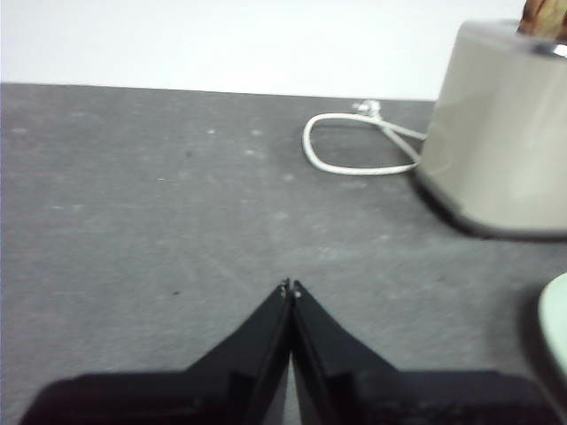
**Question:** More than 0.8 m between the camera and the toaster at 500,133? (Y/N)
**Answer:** N

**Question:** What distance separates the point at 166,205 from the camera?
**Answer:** 0.397 m

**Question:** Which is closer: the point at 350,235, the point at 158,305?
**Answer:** the point at 158,305

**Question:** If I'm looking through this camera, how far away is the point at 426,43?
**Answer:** 0.778 m

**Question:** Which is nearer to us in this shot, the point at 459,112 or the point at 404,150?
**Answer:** the point at 459,112

